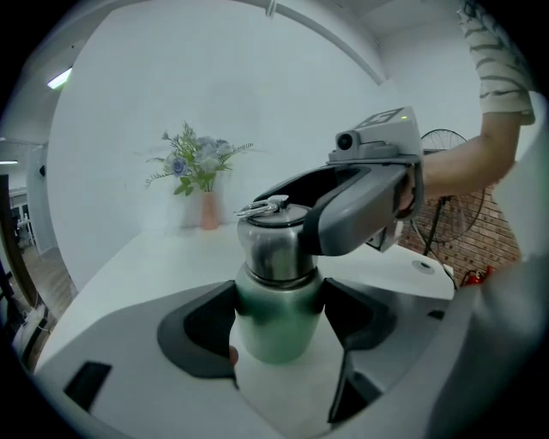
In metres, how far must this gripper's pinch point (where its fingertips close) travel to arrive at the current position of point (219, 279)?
0.160

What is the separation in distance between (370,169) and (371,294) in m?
0.087

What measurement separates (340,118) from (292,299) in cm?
89.2

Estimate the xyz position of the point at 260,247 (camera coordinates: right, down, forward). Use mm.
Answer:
(-9, 18, 76)

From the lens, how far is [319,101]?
516 mm

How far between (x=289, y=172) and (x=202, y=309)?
55.5 cm

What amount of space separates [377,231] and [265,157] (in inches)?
19.77

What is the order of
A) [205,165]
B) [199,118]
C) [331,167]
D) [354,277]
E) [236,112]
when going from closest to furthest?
[331,167] → [354,277] → [205,165] → [199,118] → [236,112]

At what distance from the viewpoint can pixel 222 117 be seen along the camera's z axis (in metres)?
0.379

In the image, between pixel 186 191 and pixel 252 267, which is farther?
pixel 186 191

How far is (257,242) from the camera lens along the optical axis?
75 mm

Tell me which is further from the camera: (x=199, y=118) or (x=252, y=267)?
(x=199, y=118)

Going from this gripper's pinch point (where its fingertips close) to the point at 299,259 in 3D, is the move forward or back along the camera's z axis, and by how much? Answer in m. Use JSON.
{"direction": "back", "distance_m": 0.032}

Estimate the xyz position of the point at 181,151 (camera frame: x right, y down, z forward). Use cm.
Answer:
(-25.8, -18.2, 28.4)

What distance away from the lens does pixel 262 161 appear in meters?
0.484

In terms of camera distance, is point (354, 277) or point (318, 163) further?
point (318, 163)

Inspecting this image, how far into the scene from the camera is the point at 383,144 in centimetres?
8.7

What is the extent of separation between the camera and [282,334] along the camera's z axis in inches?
3.39

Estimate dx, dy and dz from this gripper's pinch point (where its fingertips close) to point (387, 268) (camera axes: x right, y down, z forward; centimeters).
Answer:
(26.9, 7.4, 14.3)

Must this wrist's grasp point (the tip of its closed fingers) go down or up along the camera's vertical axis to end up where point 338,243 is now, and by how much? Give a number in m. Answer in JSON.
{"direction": "up", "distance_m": 0.043}

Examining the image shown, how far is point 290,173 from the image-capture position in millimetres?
547

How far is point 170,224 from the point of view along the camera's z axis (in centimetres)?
39.0

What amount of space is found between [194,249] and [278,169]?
42.4cm

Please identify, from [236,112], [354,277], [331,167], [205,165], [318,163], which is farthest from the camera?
[318,163]

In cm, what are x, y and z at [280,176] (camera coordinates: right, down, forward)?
(1.7, -17.7, 53.0)

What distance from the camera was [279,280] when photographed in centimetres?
8.1

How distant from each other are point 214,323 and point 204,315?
0.045ft
